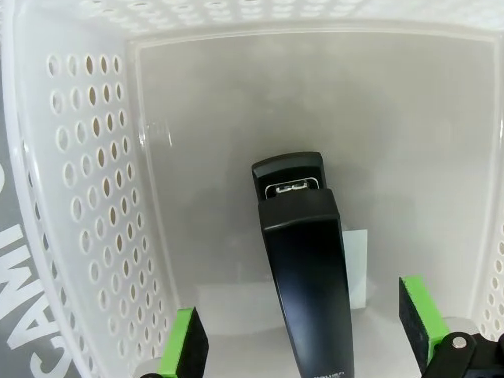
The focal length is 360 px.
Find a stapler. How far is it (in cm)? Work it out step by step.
Location: (304, 286)
Opposite edges: (272, 275), (345, 263)
Span in pixels = √((345 - 272)² + (275 - 263)²) = 74 px
Actual span ≈ 2.9 cm
Distance = focal length · actual span / span in pixels = 360 · 2.9 / 74 = 14.1 cm
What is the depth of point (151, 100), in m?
0.154
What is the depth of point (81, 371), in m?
0.108
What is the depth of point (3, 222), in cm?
14.6
